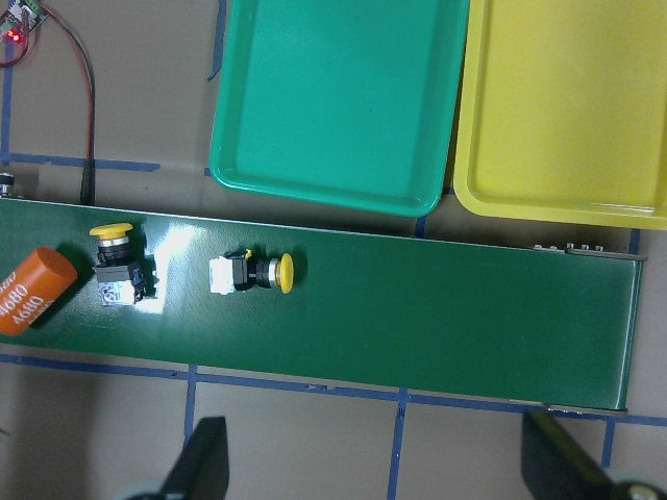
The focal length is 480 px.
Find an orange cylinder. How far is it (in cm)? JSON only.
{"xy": [45, 275], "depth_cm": 46.2}
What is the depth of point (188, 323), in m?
0.489
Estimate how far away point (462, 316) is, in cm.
47.7
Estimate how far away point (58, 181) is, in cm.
56.1
